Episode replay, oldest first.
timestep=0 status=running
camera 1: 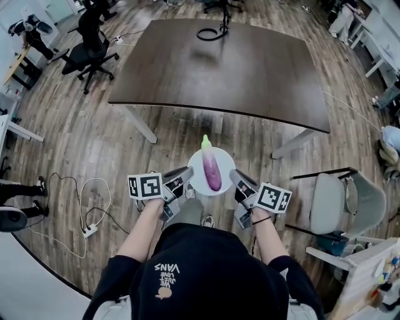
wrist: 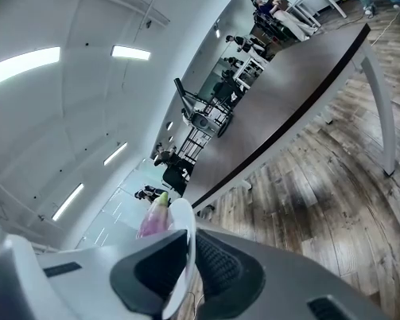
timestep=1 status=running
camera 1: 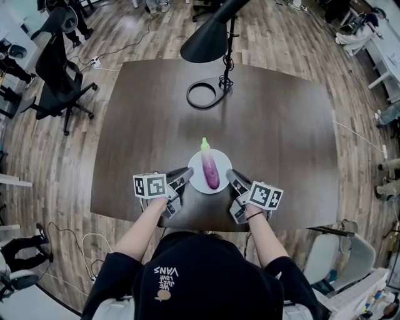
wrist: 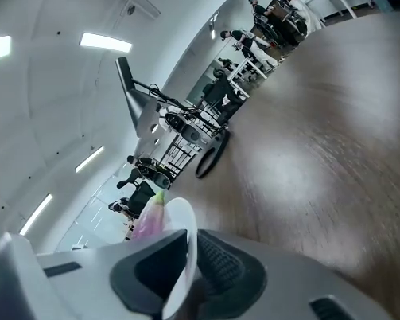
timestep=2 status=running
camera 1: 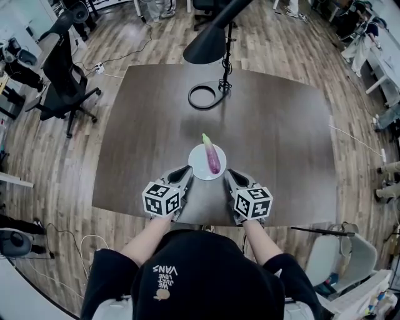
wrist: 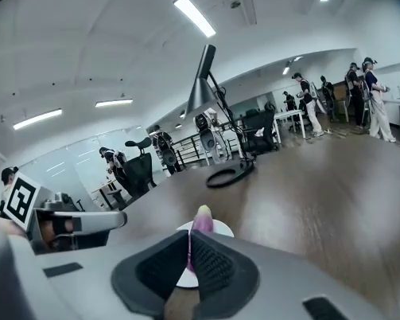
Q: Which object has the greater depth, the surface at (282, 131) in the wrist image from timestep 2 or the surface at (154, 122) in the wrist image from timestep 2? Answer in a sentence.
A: That would be the surface at (154, 122) in the wrist image from timestep 2.
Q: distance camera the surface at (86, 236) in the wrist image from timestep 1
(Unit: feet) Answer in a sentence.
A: I'd estimate 7.6 feet.
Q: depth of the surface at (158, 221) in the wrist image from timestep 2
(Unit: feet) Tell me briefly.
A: Roughly 1.1 feet.
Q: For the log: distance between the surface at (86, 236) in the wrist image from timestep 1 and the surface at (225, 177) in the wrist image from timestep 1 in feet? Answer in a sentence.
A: My estimate is 15.0 feet.
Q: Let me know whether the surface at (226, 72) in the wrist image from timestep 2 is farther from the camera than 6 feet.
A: Yes
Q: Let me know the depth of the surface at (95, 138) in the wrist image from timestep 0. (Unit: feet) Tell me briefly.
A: 10.5 feet, roughly.
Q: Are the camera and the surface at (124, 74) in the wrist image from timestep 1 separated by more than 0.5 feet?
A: Yes
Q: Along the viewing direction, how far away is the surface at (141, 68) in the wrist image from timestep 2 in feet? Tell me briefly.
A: Maybe 9.8 feet.
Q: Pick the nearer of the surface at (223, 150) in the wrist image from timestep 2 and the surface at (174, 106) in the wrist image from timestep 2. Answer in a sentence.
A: The closer one is the surface at (223, 150) in the wrist image from timestep 2.
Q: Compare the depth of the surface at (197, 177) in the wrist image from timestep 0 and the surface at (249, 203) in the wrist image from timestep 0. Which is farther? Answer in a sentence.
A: The surface at (249, 203) in the wrist image from timestep 0 is deeper.
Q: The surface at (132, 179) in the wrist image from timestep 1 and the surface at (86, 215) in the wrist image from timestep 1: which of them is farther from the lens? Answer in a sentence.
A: That's the surface at (86, 215) in the wrist image from timestep 1.
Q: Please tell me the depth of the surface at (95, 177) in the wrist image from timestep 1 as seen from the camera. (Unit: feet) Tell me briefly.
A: 11.2 feet or so.
